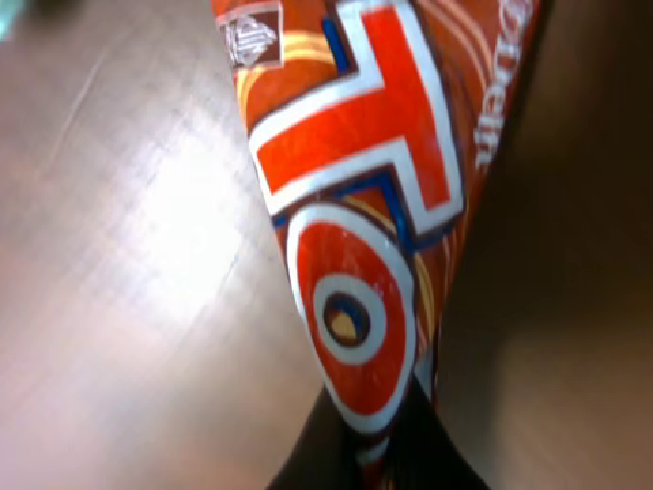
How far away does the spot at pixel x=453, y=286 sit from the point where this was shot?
9.9 cm
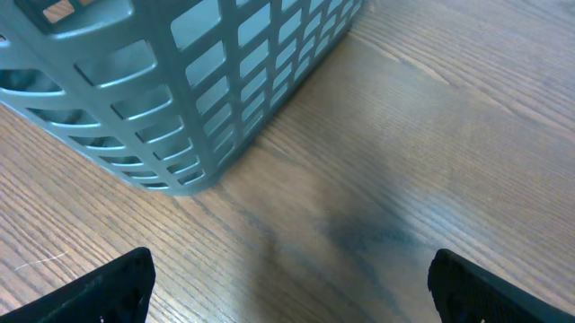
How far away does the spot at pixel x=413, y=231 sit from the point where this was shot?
24.2 cm
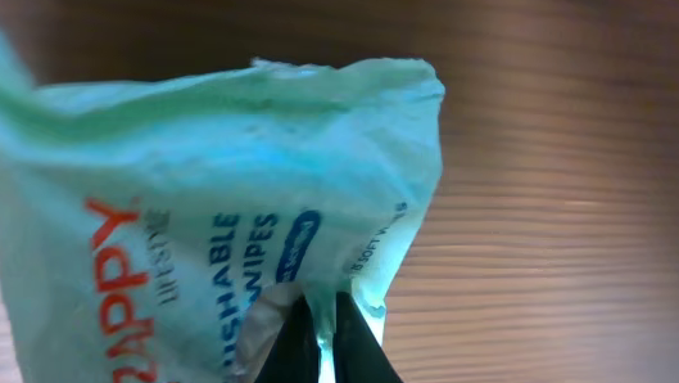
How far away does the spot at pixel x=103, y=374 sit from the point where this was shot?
9.8 cm
